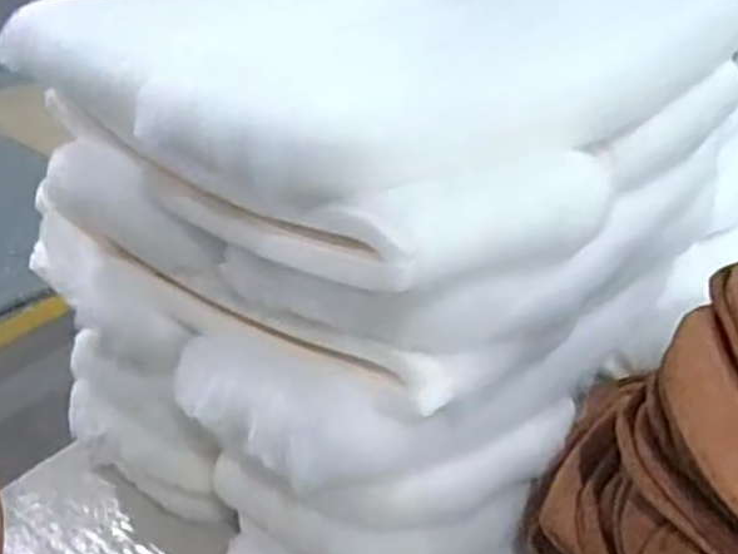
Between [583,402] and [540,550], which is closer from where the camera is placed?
[540,550]

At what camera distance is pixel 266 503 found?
0.696 m

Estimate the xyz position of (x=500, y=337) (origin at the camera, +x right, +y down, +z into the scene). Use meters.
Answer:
(0.083, 0.039, 0.588)

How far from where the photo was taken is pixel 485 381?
604 millimetres

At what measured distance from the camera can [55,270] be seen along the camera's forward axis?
0.784 meters

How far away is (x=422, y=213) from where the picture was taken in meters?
0.511

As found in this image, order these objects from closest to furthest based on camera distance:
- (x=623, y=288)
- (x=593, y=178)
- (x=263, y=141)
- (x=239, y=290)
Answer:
1. (x=263, y=141)
2. (x=593, y=178)
3. (x=239, y=290)
4. (x=623, y=288)

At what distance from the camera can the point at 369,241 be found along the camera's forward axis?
1.662 feet

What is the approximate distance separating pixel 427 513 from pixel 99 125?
0.380m

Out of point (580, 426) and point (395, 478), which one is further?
point (580, 426)

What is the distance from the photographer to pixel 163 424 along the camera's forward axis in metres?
0.813

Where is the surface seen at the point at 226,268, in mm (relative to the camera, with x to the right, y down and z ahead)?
(-103, -6, 656)

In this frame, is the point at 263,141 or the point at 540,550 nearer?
the point at 263,141

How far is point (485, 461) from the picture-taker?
2.106 ft

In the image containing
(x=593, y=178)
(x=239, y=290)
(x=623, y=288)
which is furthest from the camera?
(x=623, y=288)

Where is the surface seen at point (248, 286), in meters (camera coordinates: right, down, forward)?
(-0.085, 0.007, 0.640)

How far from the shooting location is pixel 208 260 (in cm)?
67.0

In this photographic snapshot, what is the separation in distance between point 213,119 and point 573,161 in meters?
0.222

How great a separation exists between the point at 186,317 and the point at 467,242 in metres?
0.294

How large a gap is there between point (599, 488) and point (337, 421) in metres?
0.193

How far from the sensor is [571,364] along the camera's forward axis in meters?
0.692

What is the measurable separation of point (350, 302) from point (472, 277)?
7.6 centimetres

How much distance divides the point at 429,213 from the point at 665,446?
20.9 centimetres
